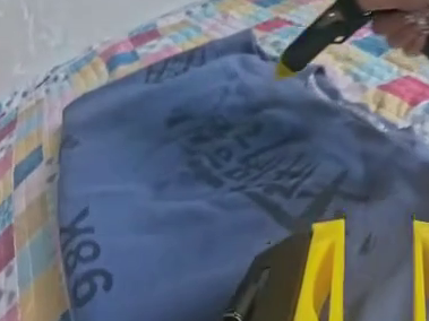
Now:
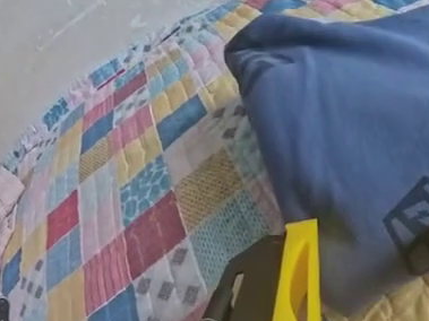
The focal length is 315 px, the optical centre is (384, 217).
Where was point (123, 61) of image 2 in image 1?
[6, 105]
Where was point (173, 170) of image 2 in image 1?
[15, 207]
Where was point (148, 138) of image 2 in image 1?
[7, 179]
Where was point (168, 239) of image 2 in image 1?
[6, 260]
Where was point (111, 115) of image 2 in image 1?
out of view
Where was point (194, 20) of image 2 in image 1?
[60, 71]
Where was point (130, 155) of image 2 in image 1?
out of view
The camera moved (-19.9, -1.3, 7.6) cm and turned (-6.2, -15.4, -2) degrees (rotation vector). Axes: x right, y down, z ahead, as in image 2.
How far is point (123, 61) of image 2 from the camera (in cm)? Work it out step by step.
Match in image 1: (6, 105)
Lens distortion: too large to triangulate
Depth ~ 47.8 cm
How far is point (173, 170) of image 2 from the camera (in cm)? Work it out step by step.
Match in image 1: (15, 207)
Lens distortion: too large to triangulate
Depth ~ 31.0 cm
